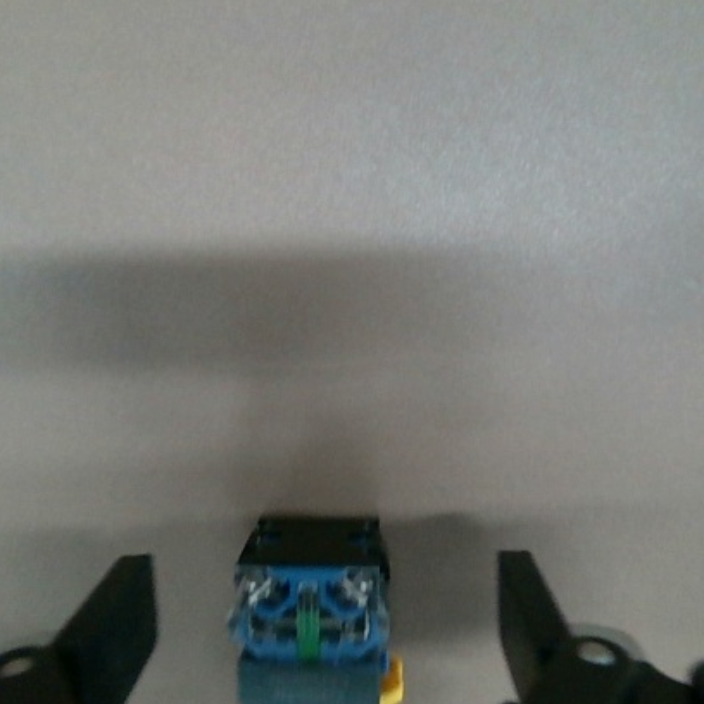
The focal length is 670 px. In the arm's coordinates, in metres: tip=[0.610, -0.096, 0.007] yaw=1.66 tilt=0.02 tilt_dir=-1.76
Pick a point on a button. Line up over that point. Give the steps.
Button: at (309, 622)
Spot straight below the gripper: (326, 571)
Error right in the picture ≈ -0.002 m
Error up in the picture ≈ -0.001 m
Picture right, in the arm's axes = (cos(yaw), sin(yaw)) = (cos(1.66), sin(1.66)) = (-0.089, 0.996)
Picture up, in the arm's axes = (-sin(yaw), cos(yaw)) = (-0.996, -0.089)
Move = error right × picture right + error up × picture up = -0.002 × (-0.089, 0.996) + (-0.001) × (-0.996, -0.089) = (0.001, -0.002) m
Goal = tip + move = (0.610, -0.096) + (0.001, -0.002) = (0.611, -0.098) m
Distance to move = √(0.001² + (-0.002)²) = 0.002 m
Lined up before the move (within 0.02 m)? 0.002 < 0.02, so yes
